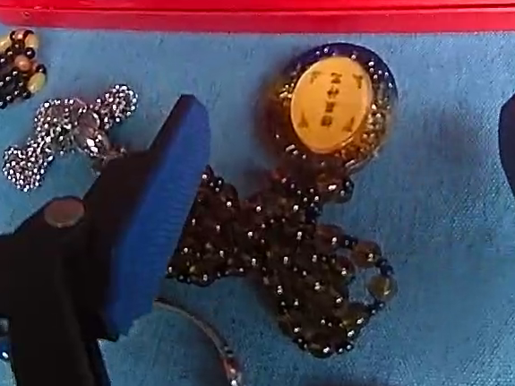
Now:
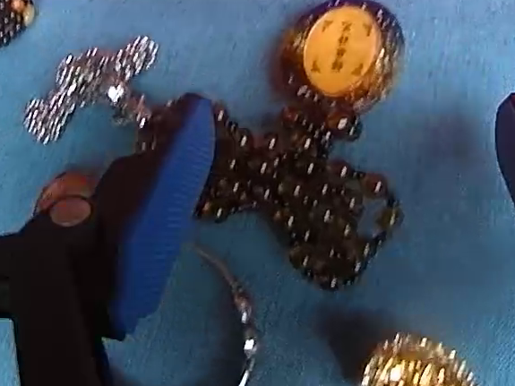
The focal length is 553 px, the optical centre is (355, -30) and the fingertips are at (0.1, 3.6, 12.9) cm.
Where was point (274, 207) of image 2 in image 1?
[262, 274]
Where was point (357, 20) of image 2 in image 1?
[347, 71]
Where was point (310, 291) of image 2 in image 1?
[301, 359]
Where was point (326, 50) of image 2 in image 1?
[315, 103]
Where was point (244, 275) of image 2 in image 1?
[232, 340]
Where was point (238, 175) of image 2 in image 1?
[224, 240]
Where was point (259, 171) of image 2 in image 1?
[246, 236]
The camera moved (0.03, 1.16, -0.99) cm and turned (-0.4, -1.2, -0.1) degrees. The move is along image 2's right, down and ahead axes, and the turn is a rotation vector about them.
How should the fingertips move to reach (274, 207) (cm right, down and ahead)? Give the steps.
Match in image 1: (262, 274)
Lens distortion: too large to triangulate
Depth ≈ 12.1 cm
Right of the camera ≈ -1.9 cm
Down from the camera ≈ 5.6 cm
Offset = (right, down, depth) − fingertips = (-1.9, 5.6, 12.1) − (0.1, 3.6, 12.9) = (-2.0, 2.0, -0.8) cm
Would the fingertips close on that exact spot? maybe
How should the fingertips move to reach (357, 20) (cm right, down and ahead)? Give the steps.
Match in image 1: (347, 71)
Lens distortion: small
Corrected for the turn = (347, 71) rotated by (0.4, 1.2, 0.1) degrees = (358, 67)
Parallax in y = 67 − 20 = 47 px
Pixels from centre = 67 − (-30) = 97 px
Depth = (focal length × move down − pixels from centre × move ahead) ÷ parallax = (553 × 1.16 − 97 × (-0.99)) ÷ 47 = (641.48 − (-96.03)) ÷ 47 = 737.51 ÷ 47 = 15.7 cm
Right of the camera = (x − centre x) × depth ÷ focal length = (357 − 355) × 15.7 ÷ 553 = 0.1 cm
Down from the camera = (y − centre y) × depth ÷ focal length = (20 − (-30)) × 15.7 ÷ 553 = 1.4 cm
Offset = (right, down, depth) − fingertips = (0.1, 1.4, 15.7) − (0.1, 3.6, 12.9) = (0.0, -2.2, 2.8) cm
Would the fingertips close on that exact spot? no
